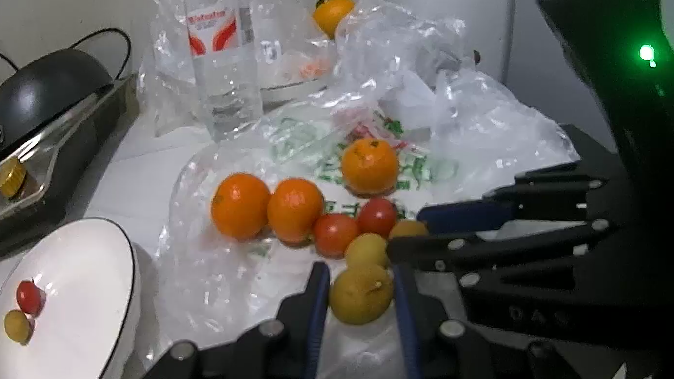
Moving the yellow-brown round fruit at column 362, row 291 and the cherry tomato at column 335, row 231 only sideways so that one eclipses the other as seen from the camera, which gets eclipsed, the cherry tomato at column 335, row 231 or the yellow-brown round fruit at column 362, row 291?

The cherry tomato.

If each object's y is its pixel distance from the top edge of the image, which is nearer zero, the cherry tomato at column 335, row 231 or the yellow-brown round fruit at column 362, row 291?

The cherry tomato.

